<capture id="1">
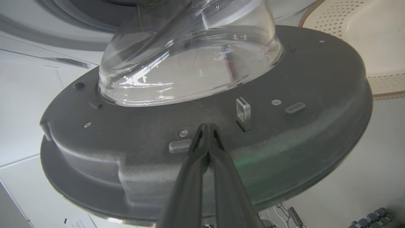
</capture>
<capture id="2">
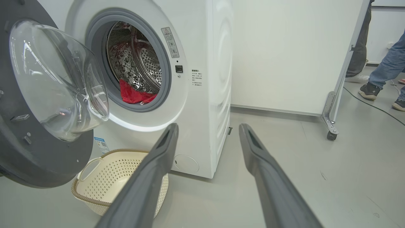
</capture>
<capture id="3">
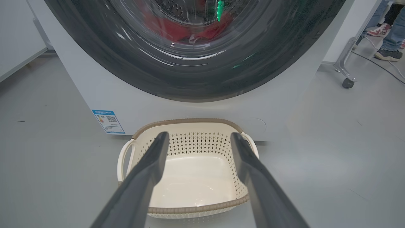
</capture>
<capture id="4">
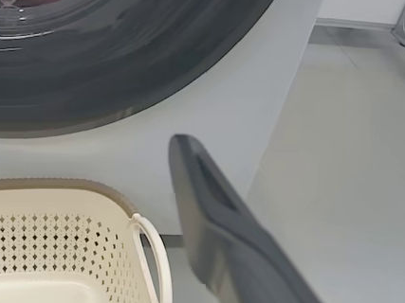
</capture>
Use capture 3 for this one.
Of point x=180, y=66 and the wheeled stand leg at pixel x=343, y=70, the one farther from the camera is the wheeled stand leg at pixel x=343, y=70.
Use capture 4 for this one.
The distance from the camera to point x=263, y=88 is 47.7 centimeters.
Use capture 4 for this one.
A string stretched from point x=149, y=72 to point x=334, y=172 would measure 53.9 centimeters.
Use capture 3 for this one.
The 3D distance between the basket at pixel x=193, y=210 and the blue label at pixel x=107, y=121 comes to 37.6 centimeters.
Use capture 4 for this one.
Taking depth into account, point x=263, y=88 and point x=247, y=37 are 6.3 centimeters apart.
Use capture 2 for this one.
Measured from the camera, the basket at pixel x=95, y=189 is 55.9 centimeters away.
